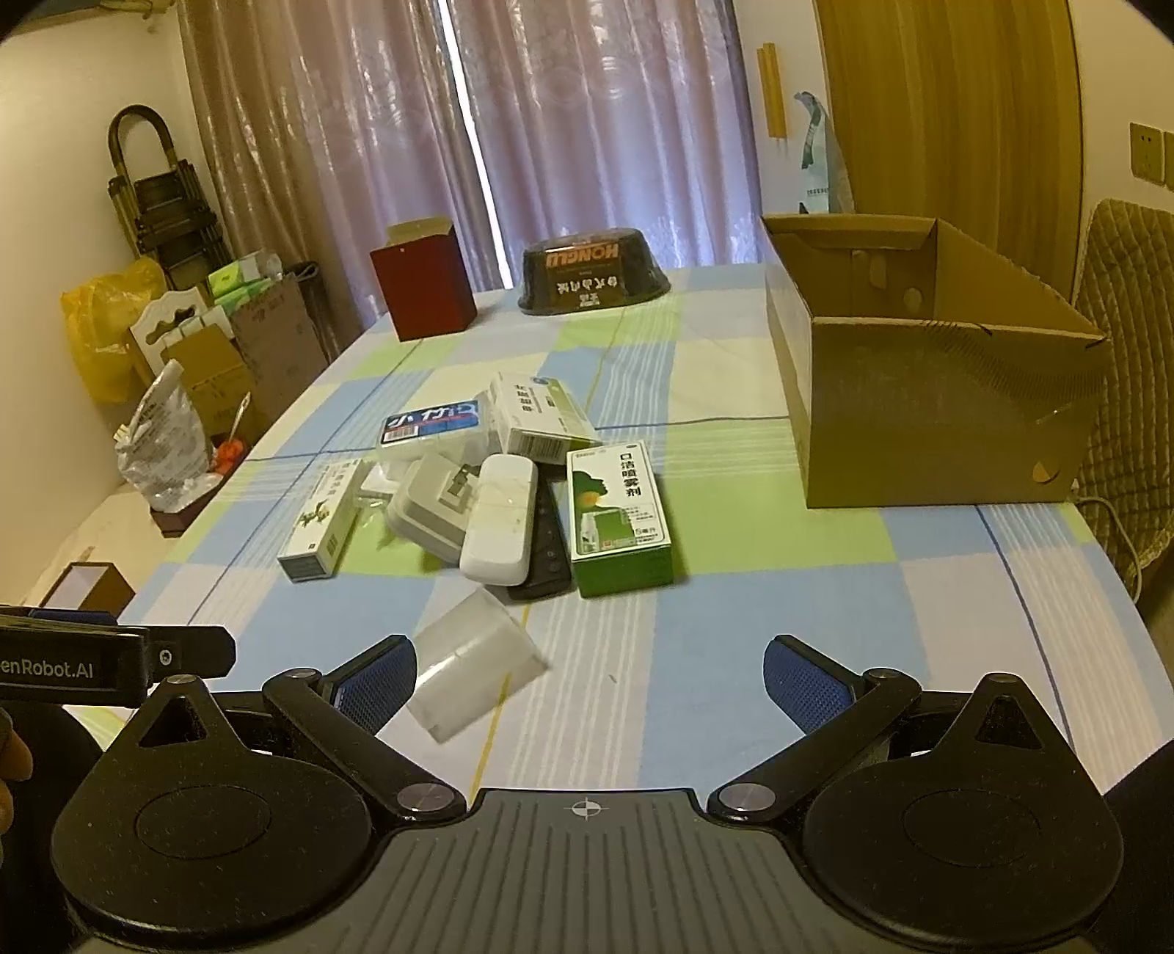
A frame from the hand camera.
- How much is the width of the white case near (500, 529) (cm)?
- 4.0 centimeters or so.
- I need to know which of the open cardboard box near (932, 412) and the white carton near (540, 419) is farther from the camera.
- It's the white carton.
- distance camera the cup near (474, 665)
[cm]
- 29.0 centimeters or so.
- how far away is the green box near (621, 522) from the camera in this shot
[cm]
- I'd say 31.6 centimeters.
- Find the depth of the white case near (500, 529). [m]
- Close to 0.328 meters.
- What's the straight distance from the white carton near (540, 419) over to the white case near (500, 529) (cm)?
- They're about 11.5 centimeters apart.
